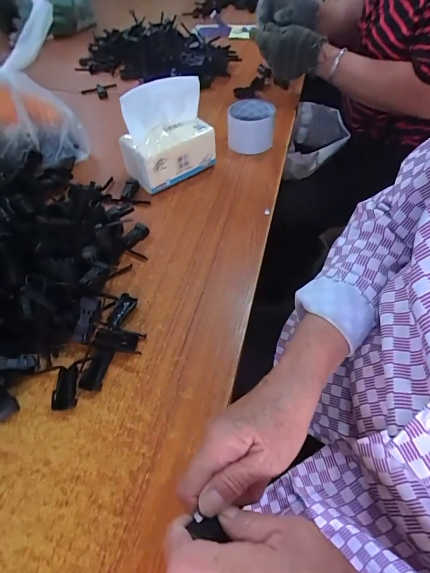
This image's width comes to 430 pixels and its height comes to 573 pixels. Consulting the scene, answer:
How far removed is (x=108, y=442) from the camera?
0.31 meters

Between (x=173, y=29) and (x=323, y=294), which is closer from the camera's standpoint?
(x=323, y=294)

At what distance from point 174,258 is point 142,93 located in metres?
0.26

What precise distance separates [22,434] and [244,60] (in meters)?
0.93

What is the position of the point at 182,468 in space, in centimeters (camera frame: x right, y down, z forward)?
(-2.9, 16.5, 29.7)

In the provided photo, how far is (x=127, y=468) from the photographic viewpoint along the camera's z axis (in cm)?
29.8

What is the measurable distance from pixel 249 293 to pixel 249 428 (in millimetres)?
205

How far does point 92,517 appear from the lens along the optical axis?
27.6cm

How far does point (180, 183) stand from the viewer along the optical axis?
1.801 feet

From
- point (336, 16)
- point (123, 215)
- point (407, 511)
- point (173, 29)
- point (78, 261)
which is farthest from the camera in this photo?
point (173, 29)

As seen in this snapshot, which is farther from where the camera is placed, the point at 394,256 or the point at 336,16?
the point at 336,16

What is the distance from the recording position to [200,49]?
81.8 cm

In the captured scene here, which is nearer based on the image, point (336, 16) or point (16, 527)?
point (16, 527)

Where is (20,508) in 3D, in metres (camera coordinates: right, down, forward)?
(-0.166, 0.190, 0.281)

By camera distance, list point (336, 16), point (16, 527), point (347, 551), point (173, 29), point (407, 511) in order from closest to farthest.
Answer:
point (407, 511) < point (16, 527) < point (347, 551) < point (336, 16) < point (173, 29)

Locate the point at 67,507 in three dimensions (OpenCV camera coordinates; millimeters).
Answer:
(-126, 189, 281)

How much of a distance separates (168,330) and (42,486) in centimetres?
18.6

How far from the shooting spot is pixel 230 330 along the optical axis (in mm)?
381

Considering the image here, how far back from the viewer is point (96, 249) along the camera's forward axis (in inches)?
16.48

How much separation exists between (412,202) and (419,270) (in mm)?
97

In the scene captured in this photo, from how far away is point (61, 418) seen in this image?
32.6 centimetres

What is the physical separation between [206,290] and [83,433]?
0.672ft

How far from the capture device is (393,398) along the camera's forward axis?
224 millimetres
